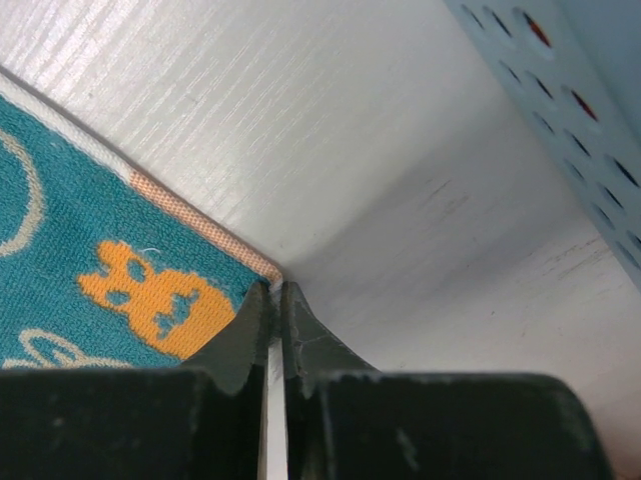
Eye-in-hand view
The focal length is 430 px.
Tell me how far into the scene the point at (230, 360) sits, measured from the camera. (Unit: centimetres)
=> 8.0
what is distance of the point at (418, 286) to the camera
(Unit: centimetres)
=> 15.1
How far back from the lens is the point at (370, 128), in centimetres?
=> 12.6
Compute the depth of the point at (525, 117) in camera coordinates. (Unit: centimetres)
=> 12.1
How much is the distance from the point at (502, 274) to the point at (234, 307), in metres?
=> 0.091
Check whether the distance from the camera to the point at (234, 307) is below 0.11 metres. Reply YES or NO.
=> NO
